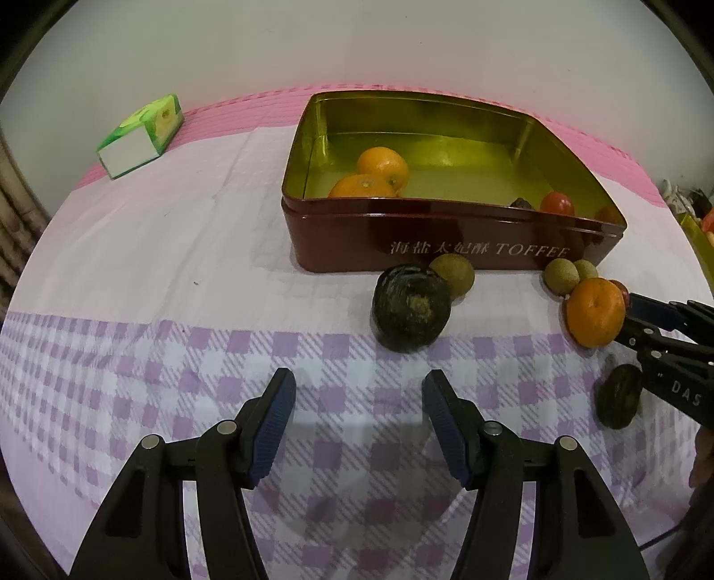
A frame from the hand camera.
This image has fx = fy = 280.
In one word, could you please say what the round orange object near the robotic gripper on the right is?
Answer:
Orange
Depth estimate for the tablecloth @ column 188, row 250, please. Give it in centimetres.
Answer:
roughly 16.5 cm
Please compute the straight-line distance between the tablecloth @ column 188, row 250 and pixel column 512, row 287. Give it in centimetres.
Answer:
roughly 21.7 cm
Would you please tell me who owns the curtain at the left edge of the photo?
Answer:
I can't tell from the photo who owns the curtain.
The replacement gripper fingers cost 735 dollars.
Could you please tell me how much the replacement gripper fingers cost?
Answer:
The replacement gripper fingers cost 735 dollars.
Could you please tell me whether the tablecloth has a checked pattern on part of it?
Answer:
Yes, it does.
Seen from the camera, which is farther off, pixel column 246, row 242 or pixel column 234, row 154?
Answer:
pixel column 234, row 154
